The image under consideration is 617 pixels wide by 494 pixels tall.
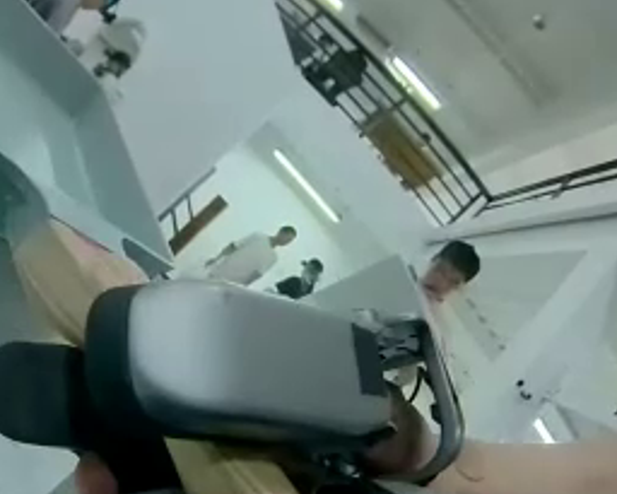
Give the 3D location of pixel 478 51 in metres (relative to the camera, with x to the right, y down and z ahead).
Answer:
(2.696, -3.154, 5.376)

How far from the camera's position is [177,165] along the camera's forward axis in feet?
7.580

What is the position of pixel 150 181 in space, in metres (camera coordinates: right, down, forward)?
(-1.019, -0.445, 2.265)

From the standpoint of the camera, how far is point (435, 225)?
446.9 centimetres

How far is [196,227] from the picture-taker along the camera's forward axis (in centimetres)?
361.7

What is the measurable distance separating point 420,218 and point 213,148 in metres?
2.832

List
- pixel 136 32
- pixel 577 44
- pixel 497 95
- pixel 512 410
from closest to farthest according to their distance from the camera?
pixel 512 410, pixel 136 32, pixel 577 44, pixel 497 95

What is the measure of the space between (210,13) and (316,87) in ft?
7.189

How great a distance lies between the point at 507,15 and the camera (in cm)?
457.8

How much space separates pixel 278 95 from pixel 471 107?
5.022 metres

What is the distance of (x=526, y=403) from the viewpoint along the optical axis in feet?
4.801

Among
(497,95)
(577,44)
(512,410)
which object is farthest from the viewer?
(497,95)

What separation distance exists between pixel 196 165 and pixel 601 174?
3.388 metres

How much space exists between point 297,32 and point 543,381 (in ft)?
14.378

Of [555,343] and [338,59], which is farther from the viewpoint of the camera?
[338,59]

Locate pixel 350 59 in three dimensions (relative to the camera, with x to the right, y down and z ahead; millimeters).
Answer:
(535, -2338, 4379)

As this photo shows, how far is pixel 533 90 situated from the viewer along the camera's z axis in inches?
195.34

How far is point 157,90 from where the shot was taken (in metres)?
2.244

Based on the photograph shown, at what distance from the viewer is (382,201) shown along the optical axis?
443.7 cm

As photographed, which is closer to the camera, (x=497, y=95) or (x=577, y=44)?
(x=577, y=44)

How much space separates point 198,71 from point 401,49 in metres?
5.565

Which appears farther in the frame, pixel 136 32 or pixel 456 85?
pixel 456 85

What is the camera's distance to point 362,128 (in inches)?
168.26
